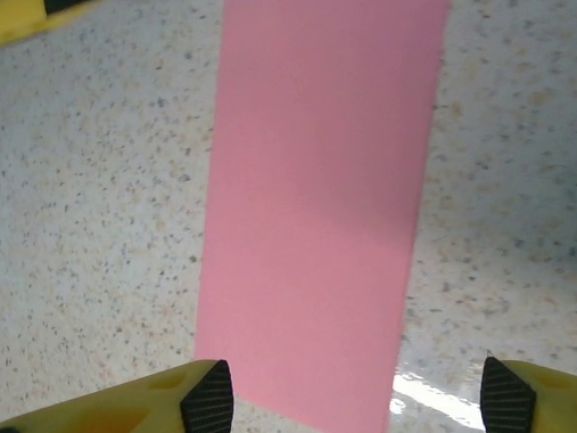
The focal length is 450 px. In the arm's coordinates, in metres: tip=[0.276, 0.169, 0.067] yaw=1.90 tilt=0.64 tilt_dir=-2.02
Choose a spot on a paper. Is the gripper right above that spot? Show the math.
Paper: at (326, 166)
Going straight down, the gripper lands at: (444, 317)
Error right in the image ≈ -0.044 m
Error up in the image ≈ 0.051 m
Image right, in the arm's axes = (cos(yaw), sin(yaw)) = (cos(1.90), sin(1.90)) = (-0.323, 0.946)
Image up, in the arm's axes = (-sin(yaw), cos(yaw)) = (-0.946, -0.323)
Move = error right × image right + error up × image up = -0.044 × (-0.323, 0.946) + 0.051 × (-0.946, -0.323) = (-0.034, -0.058) m
Target = tip + move = (0.276, 0.169) + (-0.034, -0.058) = (0.242, 0.111) m
Distance to move = √((-0.034)² + (-0.058)²) = 0.067 m
Lined up (within 0.02 m)? 0.067 ≥ 0.02, so no
